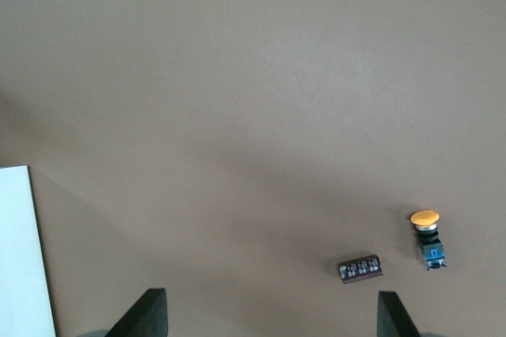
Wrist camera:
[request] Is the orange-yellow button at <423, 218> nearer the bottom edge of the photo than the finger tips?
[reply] no
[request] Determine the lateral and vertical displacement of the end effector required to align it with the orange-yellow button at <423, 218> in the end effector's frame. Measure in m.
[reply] 0.191 meters right; 0.050 meters down
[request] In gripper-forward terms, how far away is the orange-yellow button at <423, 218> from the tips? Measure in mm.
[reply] 341 millimeters
